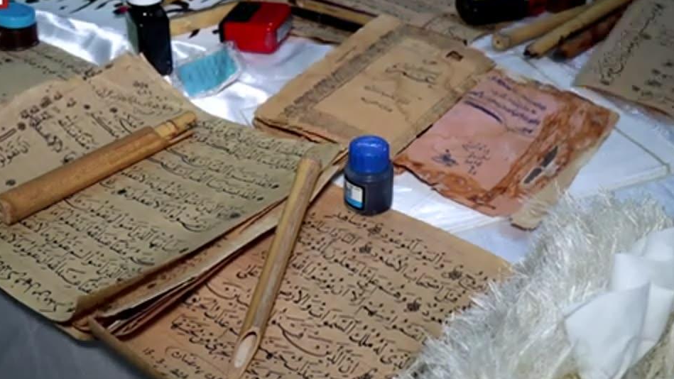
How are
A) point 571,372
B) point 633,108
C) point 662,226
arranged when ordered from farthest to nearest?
point 633,108
point 662,226
point 571,372

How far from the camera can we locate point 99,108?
693mm

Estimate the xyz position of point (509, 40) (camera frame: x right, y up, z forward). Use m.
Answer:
(0.16, 0.14, 0.82)

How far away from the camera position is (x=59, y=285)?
524 mm

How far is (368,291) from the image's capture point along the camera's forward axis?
0.52 meters

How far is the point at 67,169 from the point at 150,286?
15cm

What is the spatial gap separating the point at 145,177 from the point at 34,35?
27cm

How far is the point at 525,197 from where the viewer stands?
2.04 ft

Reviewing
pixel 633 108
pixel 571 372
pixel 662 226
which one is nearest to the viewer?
pixel 571 372

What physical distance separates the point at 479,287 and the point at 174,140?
0.28 m

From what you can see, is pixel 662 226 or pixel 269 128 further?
pixel 269 128

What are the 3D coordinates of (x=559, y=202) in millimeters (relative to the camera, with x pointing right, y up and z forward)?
(130, -8, 505)

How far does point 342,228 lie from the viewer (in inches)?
22.9

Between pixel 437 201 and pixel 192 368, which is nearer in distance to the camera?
pixel 192 368

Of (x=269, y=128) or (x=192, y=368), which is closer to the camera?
(x=192, y=368)

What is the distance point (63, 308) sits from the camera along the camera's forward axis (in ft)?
1.65

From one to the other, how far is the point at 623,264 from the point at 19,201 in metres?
0.39

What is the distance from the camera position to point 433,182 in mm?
636

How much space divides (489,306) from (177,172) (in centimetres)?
29

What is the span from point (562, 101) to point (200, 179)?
1.04 feet

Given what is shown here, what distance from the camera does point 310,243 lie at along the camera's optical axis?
57 cm

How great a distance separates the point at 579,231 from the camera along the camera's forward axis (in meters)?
0.45

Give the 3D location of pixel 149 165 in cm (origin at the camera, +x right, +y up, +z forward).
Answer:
(-14, 2, 65)
